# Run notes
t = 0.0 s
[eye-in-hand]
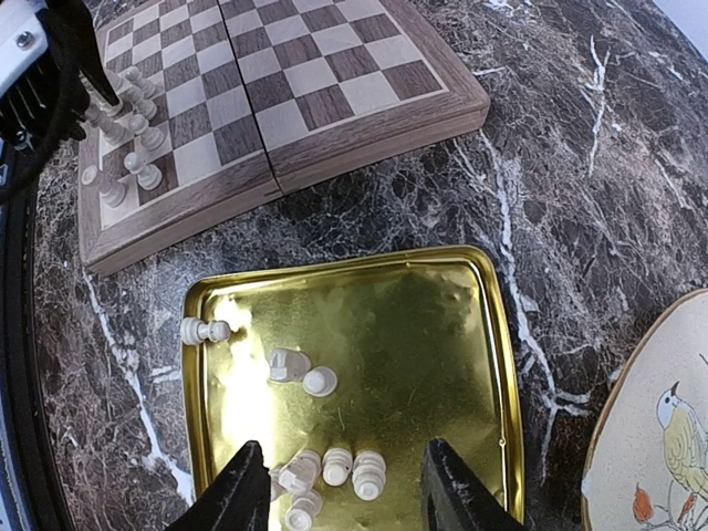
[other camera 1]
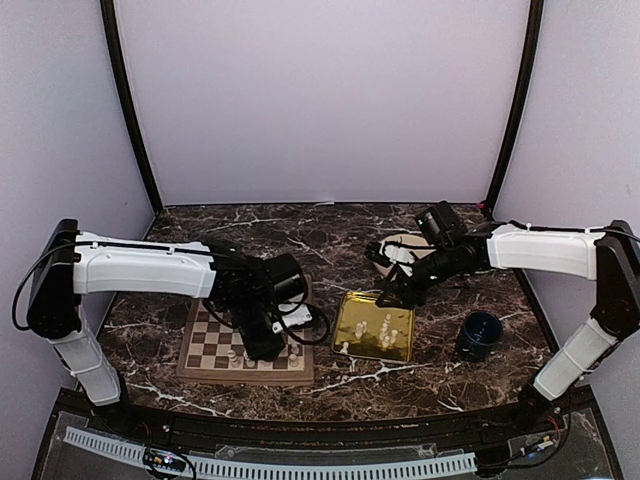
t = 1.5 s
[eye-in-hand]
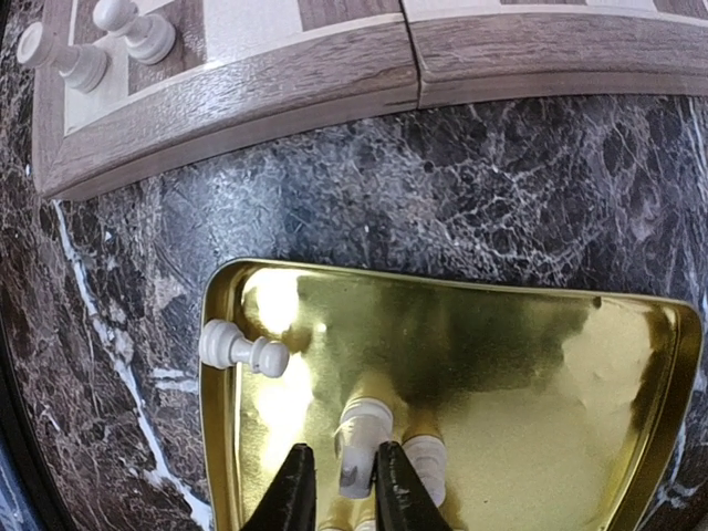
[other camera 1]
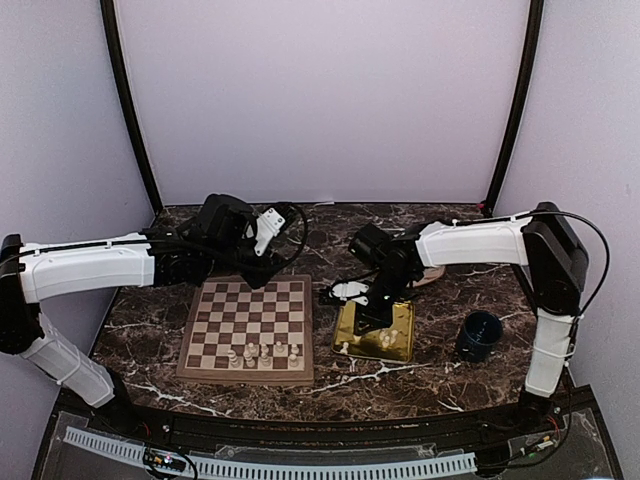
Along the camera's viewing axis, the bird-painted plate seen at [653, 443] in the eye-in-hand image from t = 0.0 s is 0.15 m out.
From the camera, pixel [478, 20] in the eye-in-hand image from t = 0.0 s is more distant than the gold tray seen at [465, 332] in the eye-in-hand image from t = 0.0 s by 0.07 m.
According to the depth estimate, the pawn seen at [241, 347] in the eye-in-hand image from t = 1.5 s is 0.11 m from the camera.
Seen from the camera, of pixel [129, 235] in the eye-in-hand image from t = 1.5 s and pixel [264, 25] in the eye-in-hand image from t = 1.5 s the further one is pixel [129, 235] in the eye-in-hand image from t = 1.5 s.
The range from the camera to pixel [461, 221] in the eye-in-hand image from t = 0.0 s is 0.22 m.
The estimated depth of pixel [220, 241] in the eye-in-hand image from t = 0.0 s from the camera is 0.23 m.
